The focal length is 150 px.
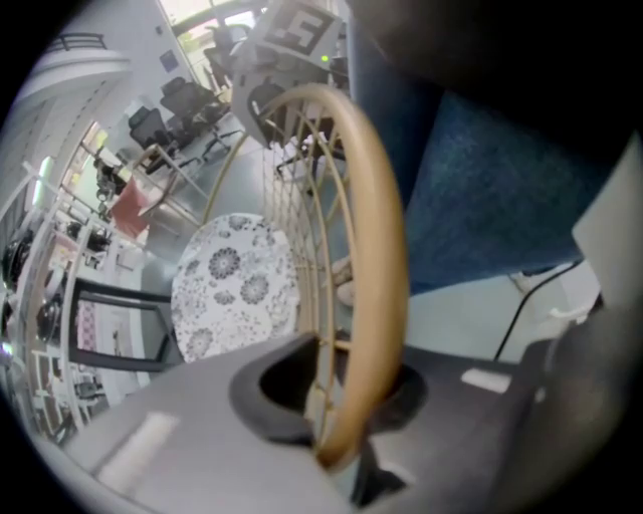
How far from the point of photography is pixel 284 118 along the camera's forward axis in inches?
6.50

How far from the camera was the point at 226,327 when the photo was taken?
0.298 metres

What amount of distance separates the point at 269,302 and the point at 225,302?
13.8 cm

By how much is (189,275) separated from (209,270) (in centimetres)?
8.2

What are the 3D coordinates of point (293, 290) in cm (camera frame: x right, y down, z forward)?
(-5.0, 5.8, 26.2)

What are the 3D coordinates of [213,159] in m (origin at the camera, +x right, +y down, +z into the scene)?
(-1.403, -1.281, 1.501)

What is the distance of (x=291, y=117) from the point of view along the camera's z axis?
16.2cm

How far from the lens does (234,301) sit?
0.325 meters

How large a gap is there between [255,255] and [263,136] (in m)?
0.252

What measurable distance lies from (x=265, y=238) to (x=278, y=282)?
0.387 ft

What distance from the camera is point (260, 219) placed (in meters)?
0.347

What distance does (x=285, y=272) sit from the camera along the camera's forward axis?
28.6 centimetres

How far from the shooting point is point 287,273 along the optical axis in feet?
0.925

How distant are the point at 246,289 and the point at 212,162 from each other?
6.939 feet

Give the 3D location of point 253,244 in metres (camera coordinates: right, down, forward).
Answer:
(-0.167, -0.033, 0.350)

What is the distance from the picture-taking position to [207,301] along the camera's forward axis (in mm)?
333

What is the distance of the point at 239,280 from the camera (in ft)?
1.108
